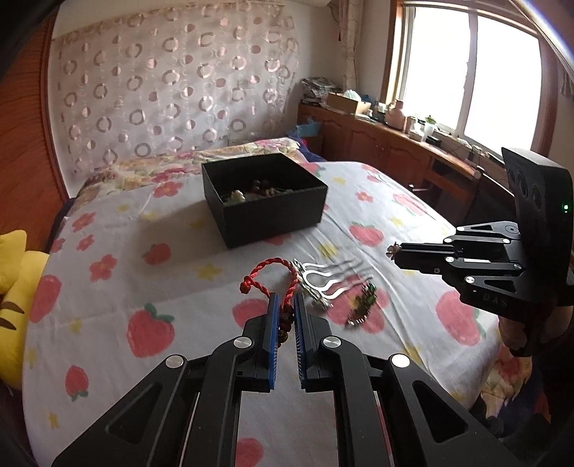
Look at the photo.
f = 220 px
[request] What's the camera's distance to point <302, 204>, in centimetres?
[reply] Looks like 24.9 cm.
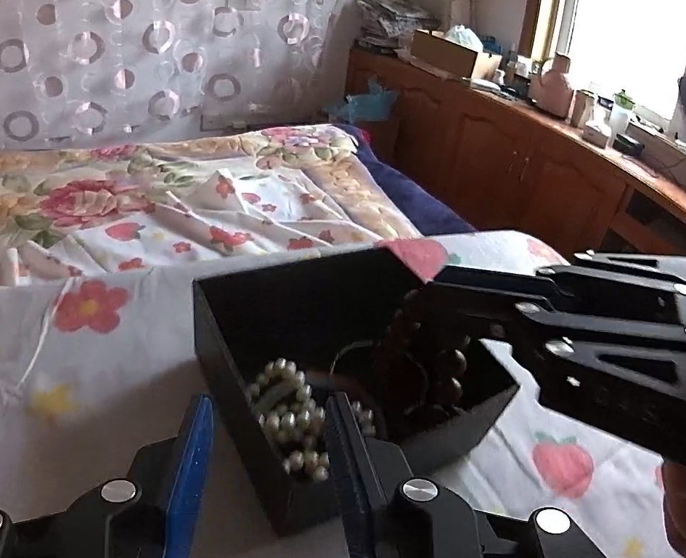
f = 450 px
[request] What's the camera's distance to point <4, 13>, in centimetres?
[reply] Looks like 113.9 cm.
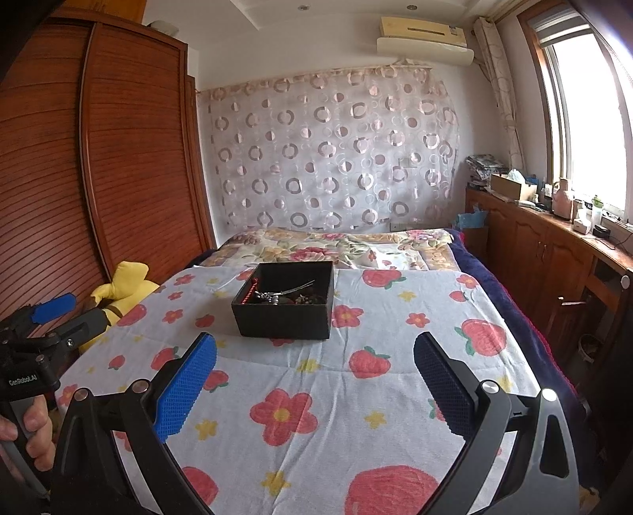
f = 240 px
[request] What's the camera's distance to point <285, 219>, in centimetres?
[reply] Looks like 225.8 cm.
